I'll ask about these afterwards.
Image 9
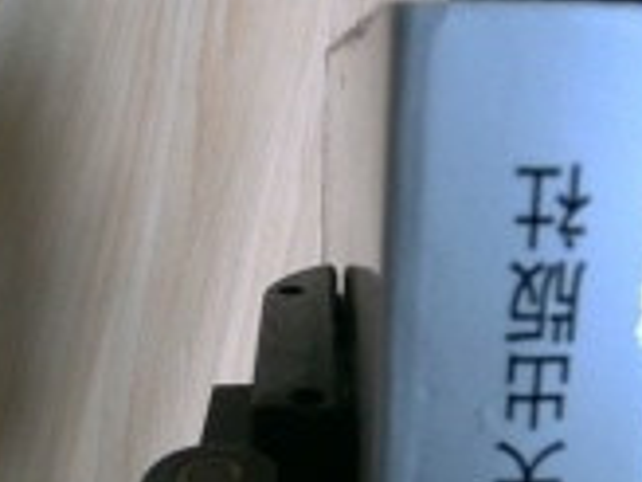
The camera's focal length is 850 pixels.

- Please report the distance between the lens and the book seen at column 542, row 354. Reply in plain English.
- That's 5.6 centimetres.
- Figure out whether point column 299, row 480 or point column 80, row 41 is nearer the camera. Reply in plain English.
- It's point column 299, row 480.
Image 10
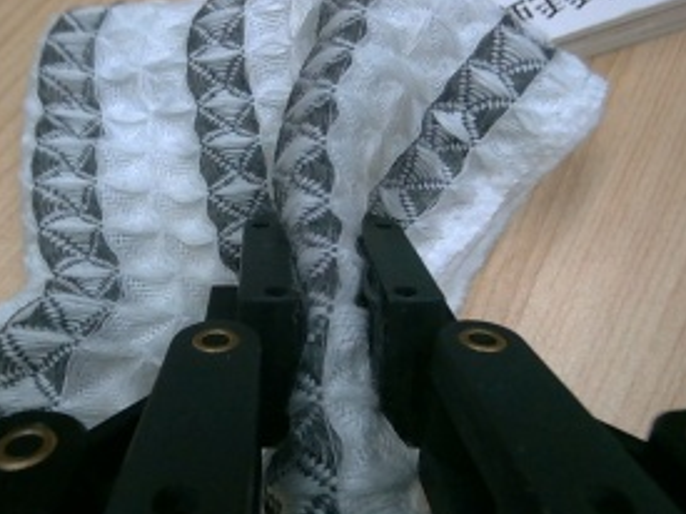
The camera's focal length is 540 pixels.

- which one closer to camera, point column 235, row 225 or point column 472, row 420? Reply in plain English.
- It's point column 472, row 420.
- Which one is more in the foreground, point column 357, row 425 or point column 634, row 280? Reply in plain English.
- Point column 357, row 425, by the look of it.
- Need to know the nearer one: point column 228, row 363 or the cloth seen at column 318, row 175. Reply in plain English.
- Point column 228, row 363 is the nearer one.
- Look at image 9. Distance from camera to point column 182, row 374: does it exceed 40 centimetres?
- No
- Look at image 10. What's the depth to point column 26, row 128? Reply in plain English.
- It's roughly 11.9 centimetres from the lens.
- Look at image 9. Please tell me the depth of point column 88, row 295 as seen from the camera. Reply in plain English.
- Somewhere near 22.8 centimetres.
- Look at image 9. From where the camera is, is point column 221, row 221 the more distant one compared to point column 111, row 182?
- Yes
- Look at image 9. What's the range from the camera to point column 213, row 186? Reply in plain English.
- Around 29.7 centimetres.
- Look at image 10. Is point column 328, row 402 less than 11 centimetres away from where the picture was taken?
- Yes
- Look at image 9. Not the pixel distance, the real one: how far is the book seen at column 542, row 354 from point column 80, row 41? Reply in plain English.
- Around 18.1 centimetres.
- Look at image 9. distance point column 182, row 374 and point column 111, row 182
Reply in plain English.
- Around 8.5 centimetres, point to point.
